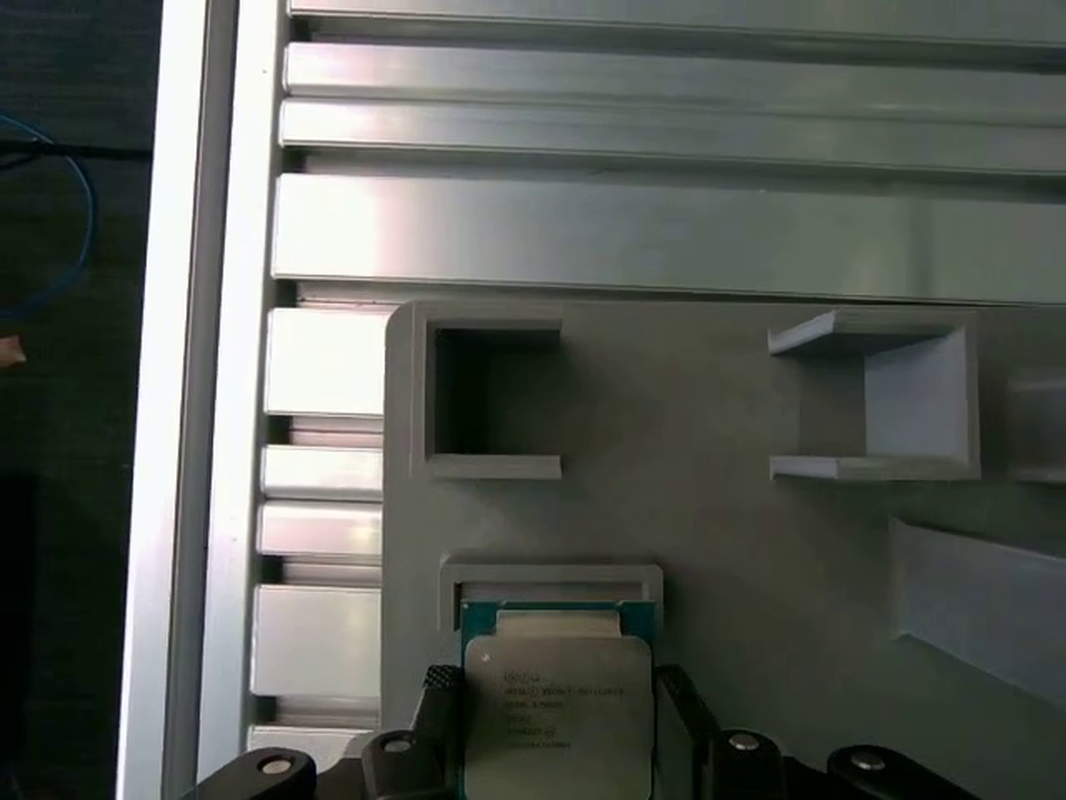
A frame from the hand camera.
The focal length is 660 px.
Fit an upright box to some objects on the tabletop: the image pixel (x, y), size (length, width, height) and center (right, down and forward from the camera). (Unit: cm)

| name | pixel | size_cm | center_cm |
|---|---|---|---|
| gray plastic fixture | [915, 400] | [3.8, 3.5, 4.6] | [8.1, 0.0, 16.7] |

